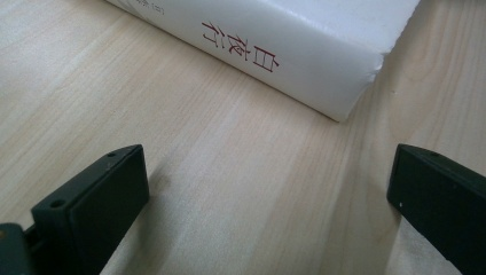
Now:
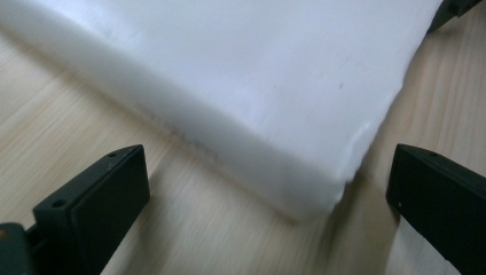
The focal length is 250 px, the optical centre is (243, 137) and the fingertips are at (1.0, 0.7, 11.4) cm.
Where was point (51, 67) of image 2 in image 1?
[111, 11]
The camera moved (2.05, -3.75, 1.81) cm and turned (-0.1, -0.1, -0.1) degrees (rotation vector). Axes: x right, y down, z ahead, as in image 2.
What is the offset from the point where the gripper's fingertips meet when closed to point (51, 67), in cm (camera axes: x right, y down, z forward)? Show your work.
Match in image 1: (111, 11)
Lens distortion: small
Without the rotation = (111, 11) rotated by (0.1, 0.1, 0.1) degrees = (112, 10)
Disparity in x = 112 - 51 = 61 px
Pixels from centre = 112 - 243 = -131 px
Depth = (focal length * move right - pixels from centre * move ahead) / disparity = (250 * 2.05 - (-131) * 1.81) / 61 = (512.5 - (-237.11)) / 61 = 749.61 / 61 = 12.3 cm
Right of the camera ~ -9.6 cm
Down from the camera ~ -3.5 cm
From the fingertips = (right, down, depth) - fingertips = (-9.6, -3.5, 12.3) - (1.0, 0.7, 11.4) = (-10.6, -4.2, 0.9) cm
Between the fingers? no
